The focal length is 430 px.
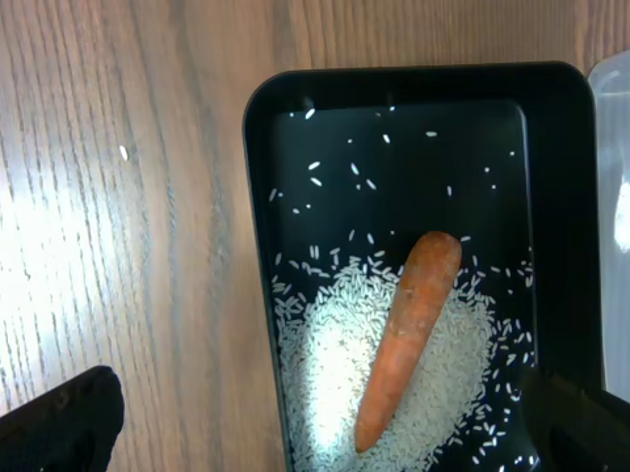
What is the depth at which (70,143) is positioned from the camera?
8.06 inches

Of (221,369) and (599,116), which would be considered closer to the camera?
(221,369)

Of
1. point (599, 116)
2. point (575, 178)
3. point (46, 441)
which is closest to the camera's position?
point (46, 441)

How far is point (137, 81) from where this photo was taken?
0.210 meters

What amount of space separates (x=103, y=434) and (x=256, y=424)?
0.525 ft

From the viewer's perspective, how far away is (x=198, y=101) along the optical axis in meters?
0.218

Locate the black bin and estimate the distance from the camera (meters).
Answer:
(288,156), 0.225 meters

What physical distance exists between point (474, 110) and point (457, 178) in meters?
0.041

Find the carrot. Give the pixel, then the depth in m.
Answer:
(406, 337), 0.227 m

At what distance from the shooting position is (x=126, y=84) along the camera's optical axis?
209 mm

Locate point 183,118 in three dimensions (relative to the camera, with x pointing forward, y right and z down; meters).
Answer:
(0.217, -0.067, -0.060)

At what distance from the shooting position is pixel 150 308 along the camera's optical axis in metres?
0.220

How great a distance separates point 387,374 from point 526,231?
0.417 feet

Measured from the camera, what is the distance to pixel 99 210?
210 mm

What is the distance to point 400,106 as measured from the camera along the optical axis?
0.781 feet

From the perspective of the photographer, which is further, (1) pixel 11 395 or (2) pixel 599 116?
(2) pixel 599 116

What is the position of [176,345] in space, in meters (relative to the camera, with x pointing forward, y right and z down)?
(0.225, -0.073, 0.058)

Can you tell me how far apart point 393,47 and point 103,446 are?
0.764 ft

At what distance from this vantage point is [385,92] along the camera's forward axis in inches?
8.81
